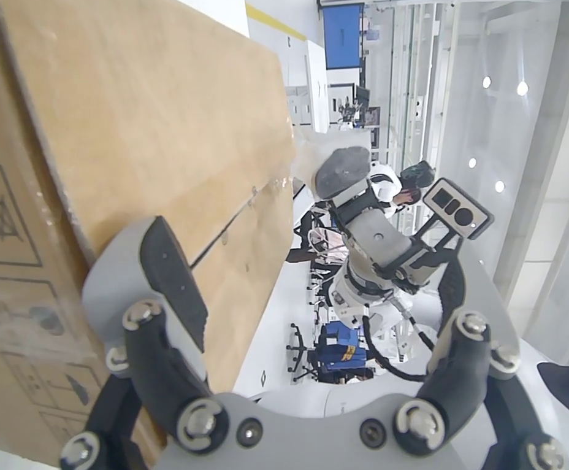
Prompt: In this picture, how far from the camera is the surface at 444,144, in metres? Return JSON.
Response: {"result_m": 5.918}

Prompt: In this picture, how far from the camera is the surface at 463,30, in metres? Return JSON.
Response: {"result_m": 4.987}

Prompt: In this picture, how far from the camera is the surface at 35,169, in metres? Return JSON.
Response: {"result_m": 0.085}

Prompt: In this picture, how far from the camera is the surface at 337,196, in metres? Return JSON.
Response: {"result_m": 0.268}

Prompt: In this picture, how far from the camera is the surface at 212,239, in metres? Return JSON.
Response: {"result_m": 0.174}

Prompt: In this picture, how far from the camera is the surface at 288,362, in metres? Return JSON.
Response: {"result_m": 4.038}

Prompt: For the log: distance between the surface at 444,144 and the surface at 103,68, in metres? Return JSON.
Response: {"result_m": 7.044}

